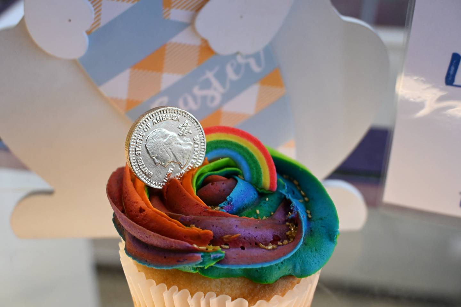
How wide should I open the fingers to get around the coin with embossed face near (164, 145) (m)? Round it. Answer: 0.03 m
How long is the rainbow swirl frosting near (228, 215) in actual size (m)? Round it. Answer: 0.07 m
